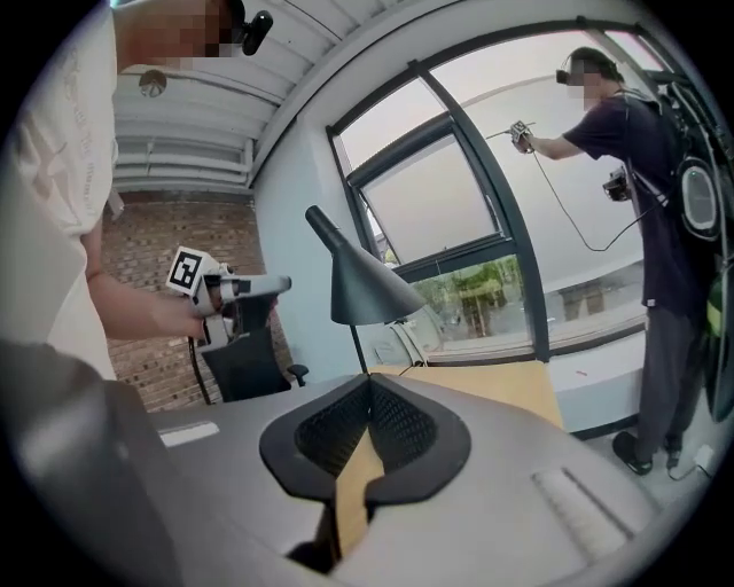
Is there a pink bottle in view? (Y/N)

N

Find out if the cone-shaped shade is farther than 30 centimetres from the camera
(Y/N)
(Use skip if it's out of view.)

N

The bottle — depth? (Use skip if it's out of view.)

skip

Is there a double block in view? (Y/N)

N

